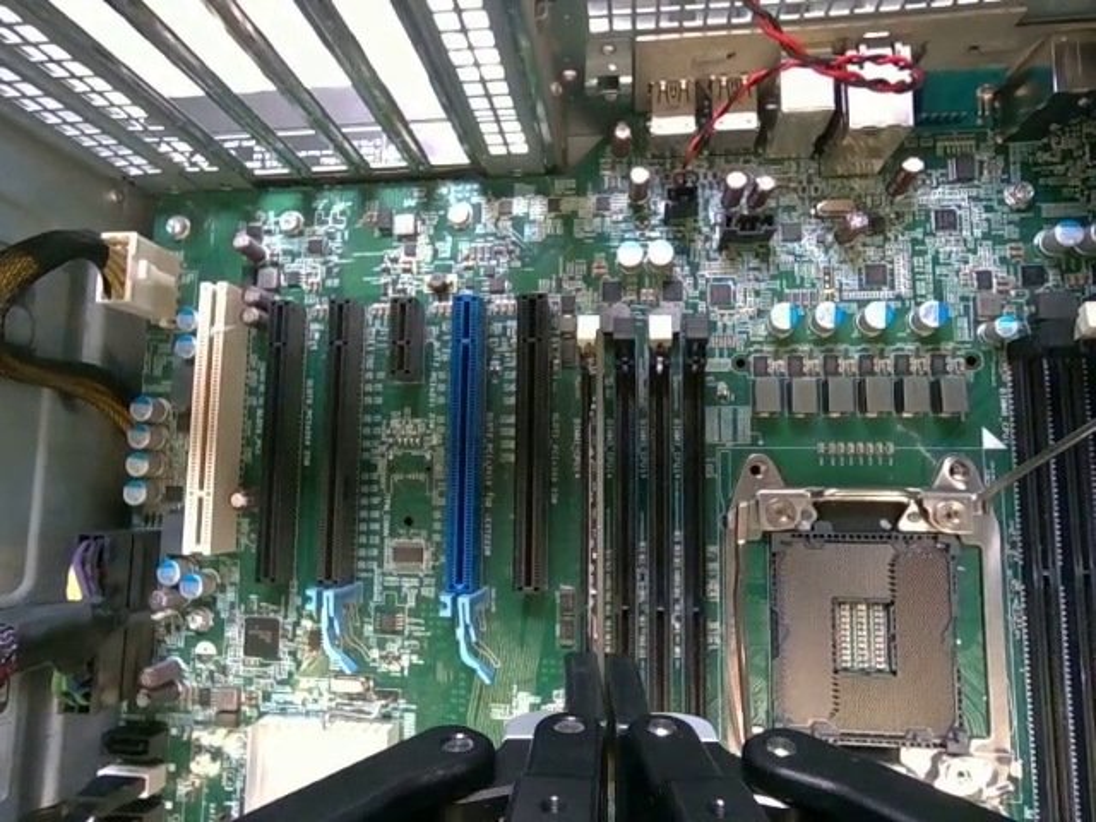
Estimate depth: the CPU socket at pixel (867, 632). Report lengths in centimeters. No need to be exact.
19

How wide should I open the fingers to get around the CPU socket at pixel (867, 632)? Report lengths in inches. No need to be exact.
2

